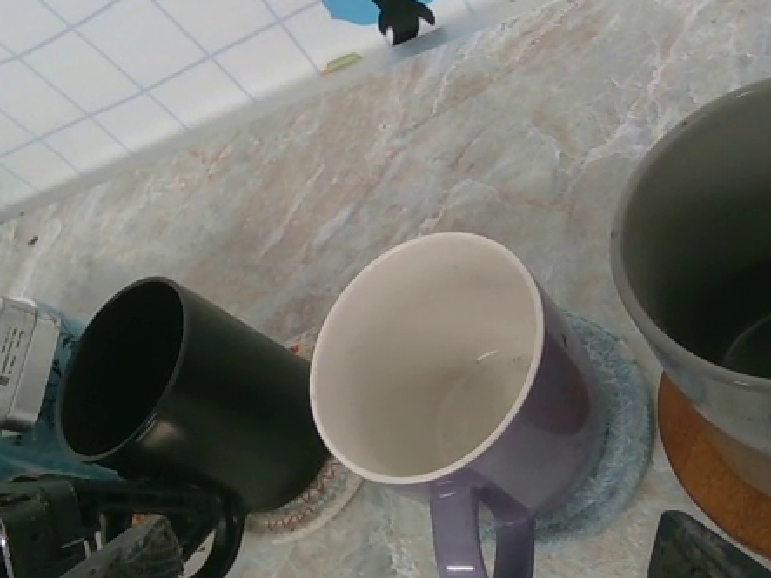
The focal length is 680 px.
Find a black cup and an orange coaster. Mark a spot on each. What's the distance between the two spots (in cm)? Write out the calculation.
Black cup: pixel (194, 406), depth ≈ 26.3 cm
Orange coaster: pixel (716, 484), depth ≈ 23.1 cm
Difference in the image plane ≈ 18.9 cm
Depth difference = 26.3 − 23.1 = 3.2 cm
Distance = √(difference in the image plane² + depth difference²) = √(18.9² + 3.2²) = 19.2 cm
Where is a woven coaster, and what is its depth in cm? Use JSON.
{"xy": [310, 502], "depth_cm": 32.0}
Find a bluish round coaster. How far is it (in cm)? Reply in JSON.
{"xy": [623, 415], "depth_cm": 26.3}
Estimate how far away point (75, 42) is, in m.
0.533
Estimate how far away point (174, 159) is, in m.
0.558
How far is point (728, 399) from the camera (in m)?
0.144
